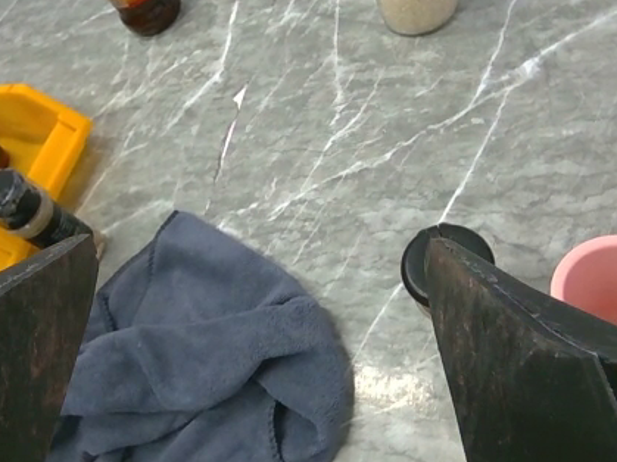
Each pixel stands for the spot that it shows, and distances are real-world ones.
line length the spot at pixel (68, 122) to the spot at pixel (237, 121): 15.4 cm
the spot at pixel (355, 81) distance from the spot at pixel (87, 459): 33.3 cm
measured depth of the spot at pixel (178, 194): 47.4 cm
camera depth of the spot at pixel (187, 440): 37.1 cm
distance from camera to the spot at pixel (237, 121): 48.5 cm
larger camera distance the spot at pixel (68, 122) or the spot at pixel (87, 459): the spot at pixel (68, 122)
depth reading for the spot at pixel (569, 299): 26.7 cm
the spot at pixel (178, 194) to the spot at pixel (187, 440) dist: 19.4 cm
